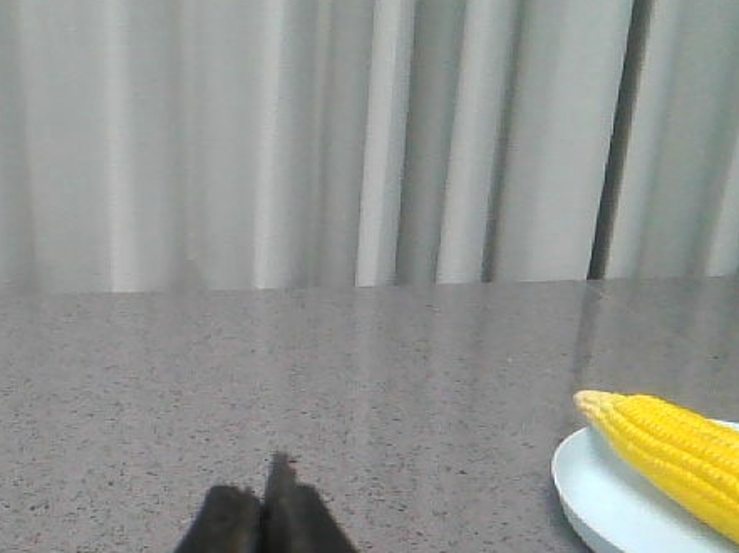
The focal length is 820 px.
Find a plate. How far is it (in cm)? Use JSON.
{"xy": [620, 515], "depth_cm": 42.8}
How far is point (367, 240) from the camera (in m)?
0.80
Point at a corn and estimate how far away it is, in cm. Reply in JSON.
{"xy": [736, 481], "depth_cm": 39.1}
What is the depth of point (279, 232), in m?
0.78
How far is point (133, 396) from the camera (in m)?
0.57
